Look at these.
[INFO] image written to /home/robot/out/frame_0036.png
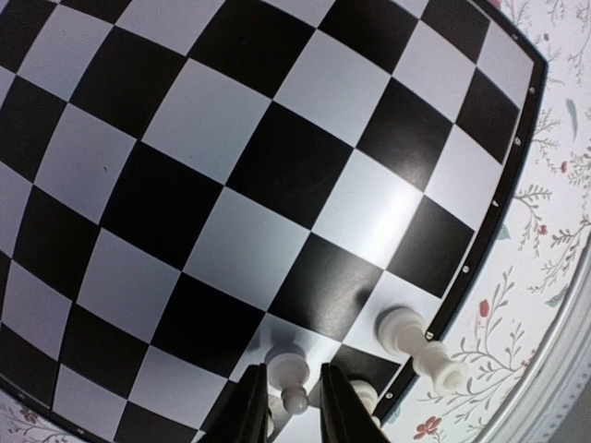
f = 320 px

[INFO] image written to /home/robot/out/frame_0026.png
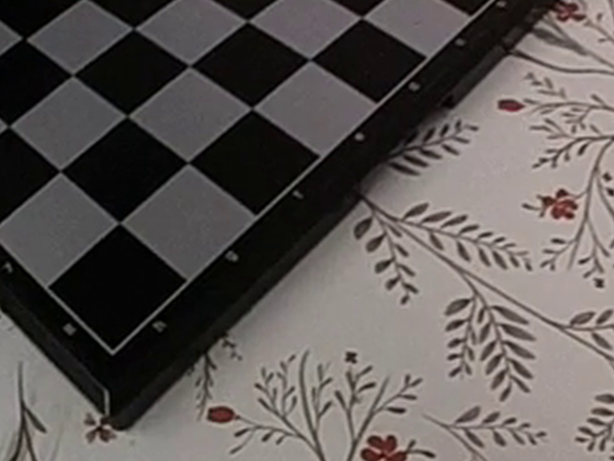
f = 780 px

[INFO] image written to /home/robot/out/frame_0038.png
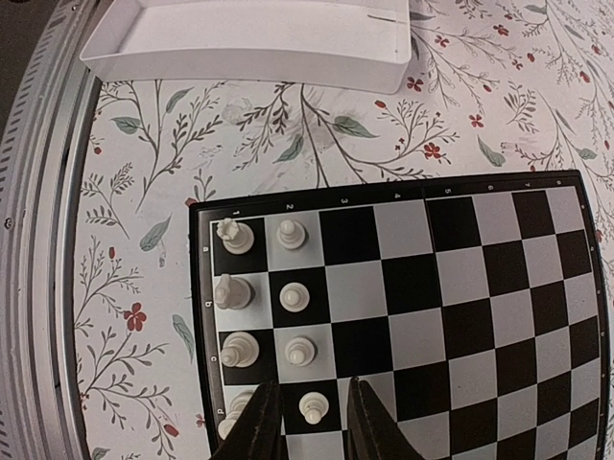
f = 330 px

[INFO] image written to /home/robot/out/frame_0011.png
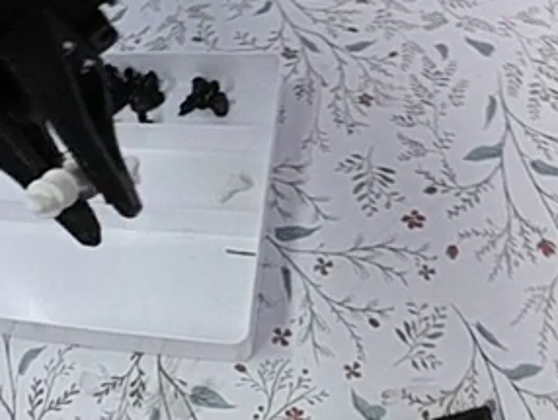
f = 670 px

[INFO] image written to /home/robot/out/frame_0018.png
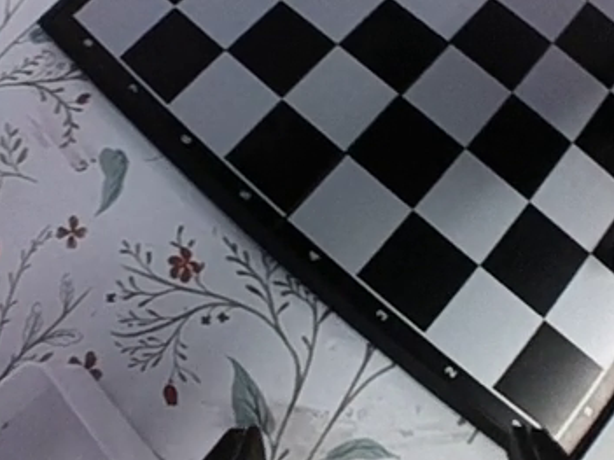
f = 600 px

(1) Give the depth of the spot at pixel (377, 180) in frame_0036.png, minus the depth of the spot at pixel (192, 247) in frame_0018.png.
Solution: -12.5 cm.
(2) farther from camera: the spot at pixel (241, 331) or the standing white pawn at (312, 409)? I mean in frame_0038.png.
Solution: The spot at pixel (241, 331).
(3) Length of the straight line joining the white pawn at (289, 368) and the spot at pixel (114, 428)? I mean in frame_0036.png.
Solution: 8.6 cm.
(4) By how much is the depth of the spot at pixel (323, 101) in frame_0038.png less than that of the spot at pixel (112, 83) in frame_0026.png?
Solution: 5.6 cm.
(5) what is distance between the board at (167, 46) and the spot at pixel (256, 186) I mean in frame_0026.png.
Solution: 7.4 cm.
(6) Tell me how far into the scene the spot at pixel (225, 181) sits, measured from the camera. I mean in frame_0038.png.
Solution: 21.0 cm.
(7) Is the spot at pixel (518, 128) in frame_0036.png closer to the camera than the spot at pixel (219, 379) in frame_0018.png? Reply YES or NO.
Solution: YES.
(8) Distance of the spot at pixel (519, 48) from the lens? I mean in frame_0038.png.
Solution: 23.4 cm.
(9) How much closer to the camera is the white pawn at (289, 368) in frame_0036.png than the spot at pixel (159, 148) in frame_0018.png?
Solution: 12.0 cm.
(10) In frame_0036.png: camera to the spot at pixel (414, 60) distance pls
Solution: 10.3 cm.
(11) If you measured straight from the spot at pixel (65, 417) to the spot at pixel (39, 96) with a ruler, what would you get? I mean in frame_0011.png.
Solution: 29.0 cm.
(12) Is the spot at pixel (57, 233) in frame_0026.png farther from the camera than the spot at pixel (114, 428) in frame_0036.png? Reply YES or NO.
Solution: YES.
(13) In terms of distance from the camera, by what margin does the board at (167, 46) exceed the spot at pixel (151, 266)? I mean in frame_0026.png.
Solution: 4.9 cm.
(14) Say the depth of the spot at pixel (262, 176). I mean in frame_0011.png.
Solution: 52.8 cm.
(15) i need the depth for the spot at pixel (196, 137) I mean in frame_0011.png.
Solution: 53.5 cm.
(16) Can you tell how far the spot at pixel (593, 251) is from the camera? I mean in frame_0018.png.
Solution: 20.8 cm.
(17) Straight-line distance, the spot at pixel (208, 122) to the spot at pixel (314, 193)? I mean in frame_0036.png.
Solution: 4.1 cm.
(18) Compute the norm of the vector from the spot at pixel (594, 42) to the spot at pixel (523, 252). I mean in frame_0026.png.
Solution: 11.7 cm.
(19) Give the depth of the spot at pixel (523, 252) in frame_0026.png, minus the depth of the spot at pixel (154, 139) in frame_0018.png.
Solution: 4.4 cm.
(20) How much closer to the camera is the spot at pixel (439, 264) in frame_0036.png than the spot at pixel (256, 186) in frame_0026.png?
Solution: 14.3 cm.
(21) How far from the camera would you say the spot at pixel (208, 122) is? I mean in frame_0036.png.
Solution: 9.4 cm.
